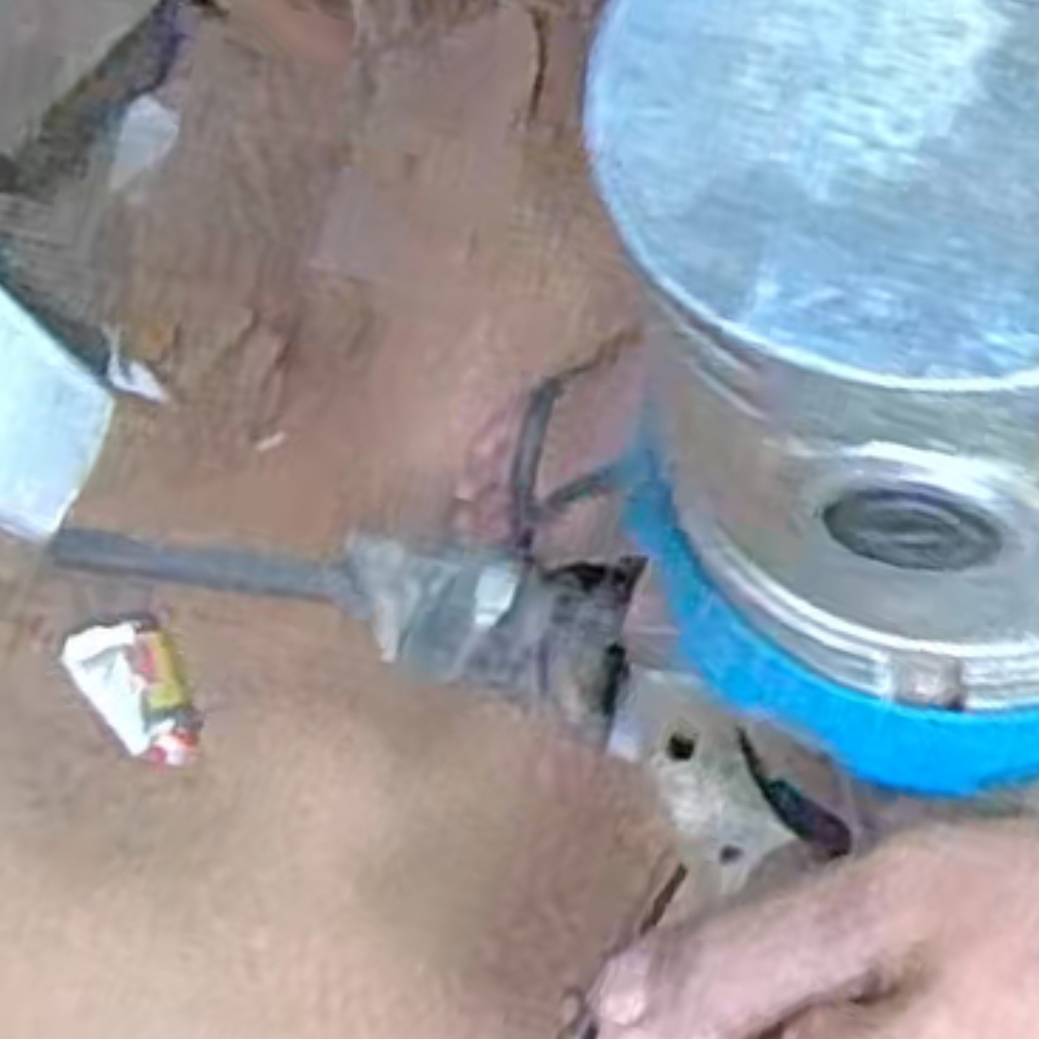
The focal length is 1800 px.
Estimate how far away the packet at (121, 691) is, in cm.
109.0
